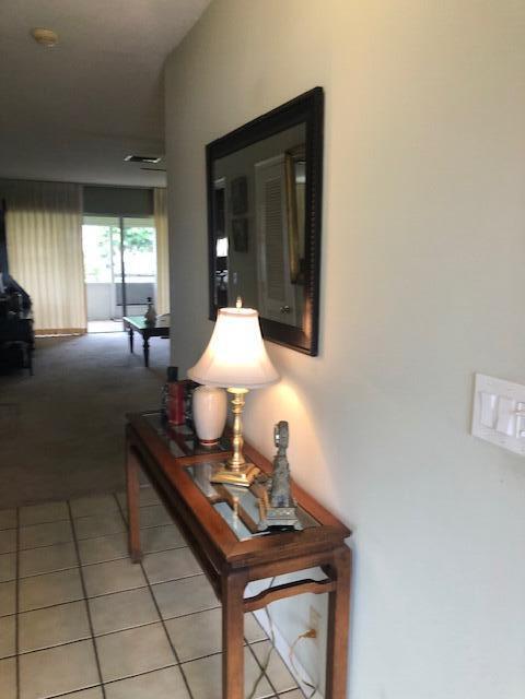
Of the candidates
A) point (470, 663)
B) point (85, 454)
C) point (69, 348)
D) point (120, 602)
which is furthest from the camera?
point (69, 348)

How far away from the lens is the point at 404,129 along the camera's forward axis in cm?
115

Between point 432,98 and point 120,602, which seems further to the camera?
point 120,602

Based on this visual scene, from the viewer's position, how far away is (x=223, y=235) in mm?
2191

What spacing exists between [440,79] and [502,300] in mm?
454

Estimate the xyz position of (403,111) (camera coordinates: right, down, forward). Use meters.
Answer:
(0.30, -0.50, 1.15)

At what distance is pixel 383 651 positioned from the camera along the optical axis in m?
1.34

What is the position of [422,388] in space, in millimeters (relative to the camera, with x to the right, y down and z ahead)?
(338, 82, 1148)

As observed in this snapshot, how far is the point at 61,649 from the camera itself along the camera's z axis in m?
1.91

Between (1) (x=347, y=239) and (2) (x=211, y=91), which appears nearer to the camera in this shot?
(1) (x=347, y=239)

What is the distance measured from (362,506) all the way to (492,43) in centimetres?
103

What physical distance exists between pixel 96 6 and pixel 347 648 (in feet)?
8.27

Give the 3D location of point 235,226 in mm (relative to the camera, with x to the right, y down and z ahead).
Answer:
(-102, -466, 2066)

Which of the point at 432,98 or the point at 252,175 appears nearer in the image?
the point at 432,98

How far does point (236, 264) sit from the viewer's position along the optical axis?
2094 mm

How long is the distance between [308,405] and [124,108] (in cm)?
313

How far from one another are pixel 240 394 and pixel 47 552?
1.51 meters

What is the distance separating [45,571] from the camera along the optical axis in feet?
7.79

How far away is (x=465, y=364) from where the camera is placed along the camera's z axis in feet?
3.39

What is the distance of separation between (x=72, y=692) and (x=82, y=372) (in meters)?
4.80

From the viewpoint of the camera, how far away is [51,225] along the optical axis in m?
8.64

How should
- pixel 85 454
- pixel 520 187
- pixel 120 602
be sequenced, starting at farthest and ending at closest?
pixel 85 454 > pixel 120 602 > pixel 520 187

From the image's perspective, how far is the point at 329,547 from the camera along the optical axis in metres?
1.35
